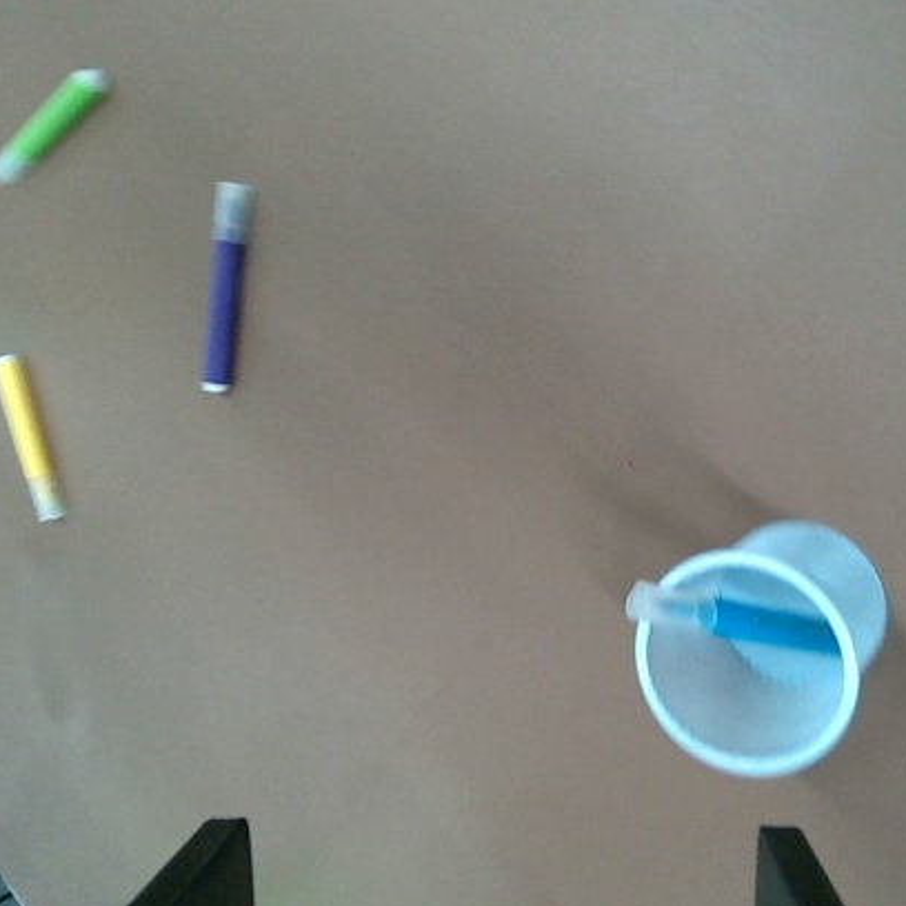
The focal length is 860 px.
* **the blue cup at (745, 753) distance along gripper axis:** 181 mm
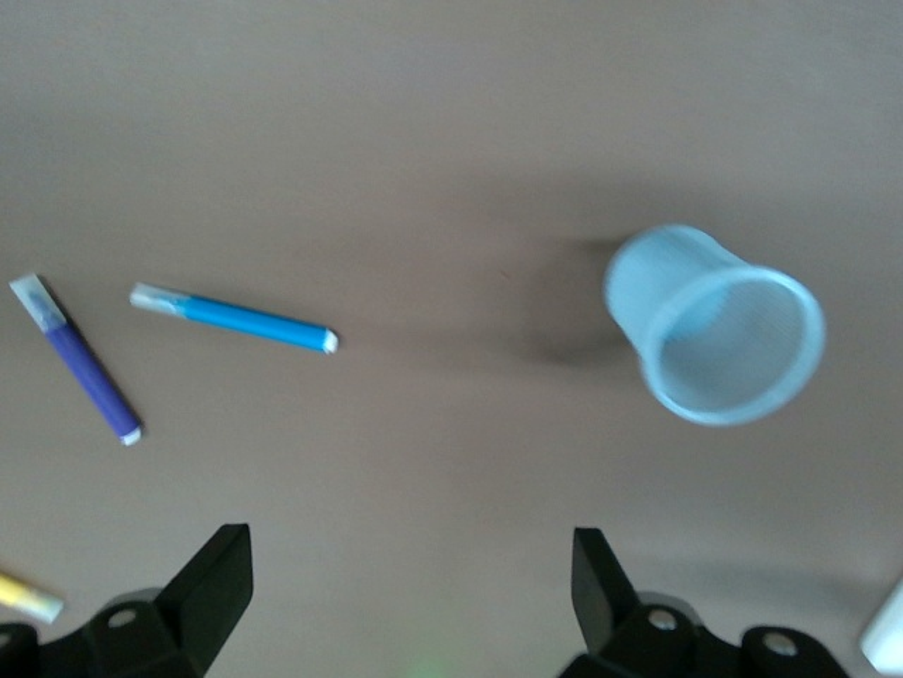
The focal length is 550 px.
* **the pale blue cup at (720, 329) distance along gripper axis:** 198 mm
